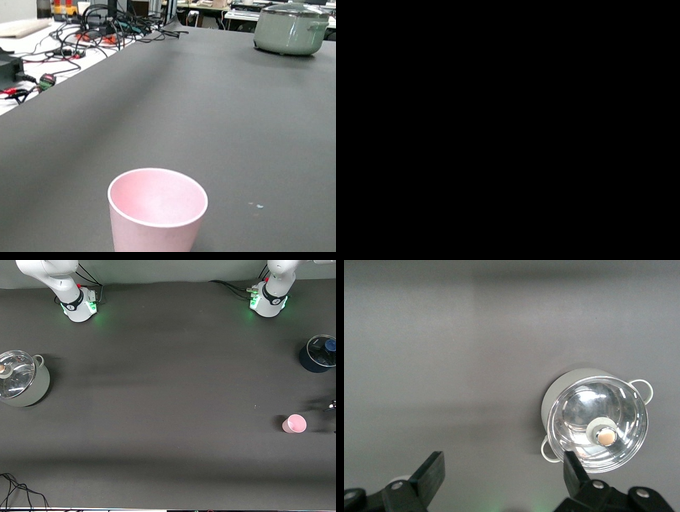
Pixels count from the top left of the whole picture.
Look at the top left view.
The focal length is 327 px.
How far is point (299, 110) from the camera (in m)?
0.67
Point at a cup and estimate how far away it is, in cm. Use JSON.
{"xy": [157, 227], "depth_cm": 22.0}
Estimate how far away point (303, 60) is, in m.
1.14
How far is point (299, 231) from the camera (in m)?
0.35
